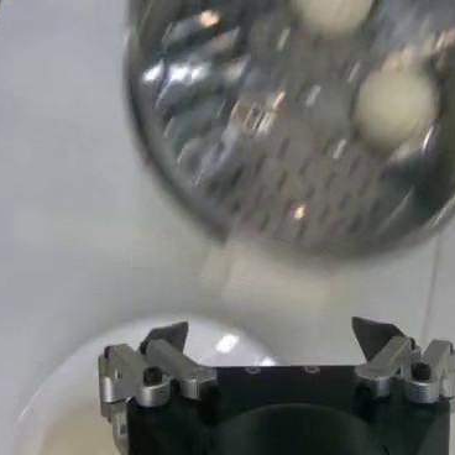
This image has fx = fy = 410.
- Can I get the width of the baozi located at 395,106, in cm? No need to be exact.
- 8 cm
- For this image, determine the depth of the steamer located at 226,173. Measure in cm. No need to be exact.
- 33 cm
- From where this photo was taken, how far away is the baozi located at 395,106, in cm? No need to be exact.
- 35 cm
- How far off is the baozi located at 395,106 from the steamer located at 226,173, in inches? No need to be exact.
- 6 in
